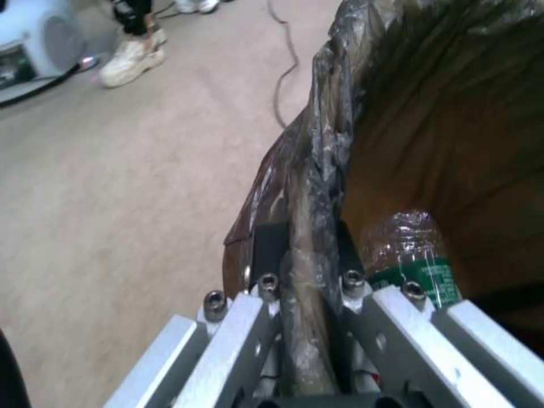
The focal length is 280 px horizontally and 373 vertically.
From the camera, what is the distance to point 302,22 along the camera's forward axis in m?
1.375

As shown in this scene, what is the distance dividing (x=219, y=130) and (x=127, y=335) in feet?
1.808

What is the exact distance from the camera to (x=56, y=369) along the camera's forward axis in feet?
1.720

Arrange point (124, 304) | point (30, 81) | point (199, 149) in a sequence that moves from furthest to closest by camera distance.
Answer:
point (30, 81) → point (199, 149) → point (124, 304)

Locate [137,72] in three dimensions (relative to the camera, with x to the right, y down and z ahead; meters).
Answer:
(-0.581, -0.429, 1.202)

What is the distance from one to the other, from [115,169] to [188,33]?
0.806 metres

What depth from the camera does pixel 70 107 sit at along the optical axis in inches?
43.39

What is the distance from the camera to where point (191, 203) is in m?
0.754

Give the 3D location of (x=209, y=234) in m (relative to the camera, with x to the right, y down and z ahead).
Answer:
(-0.153, 0.056, 0.688)

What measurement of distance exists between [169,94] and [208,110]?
206 millimetres

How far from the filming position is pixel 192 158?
86.2 cm

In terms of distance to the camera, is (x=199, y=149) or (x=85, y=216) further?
(x=199, y=149)

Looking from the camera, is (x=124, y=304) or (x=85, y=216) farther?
(x=85, y=216)

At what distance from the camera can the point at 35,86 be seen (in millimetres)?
1167

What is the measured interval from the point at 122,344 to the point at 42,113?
95.2cm

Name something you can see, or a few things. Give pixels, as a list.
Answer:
- green-labelled bottle [414,255]

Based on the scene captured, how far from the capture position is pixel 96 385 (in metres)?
0.500

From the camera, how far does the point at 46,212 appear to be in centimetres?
77.4
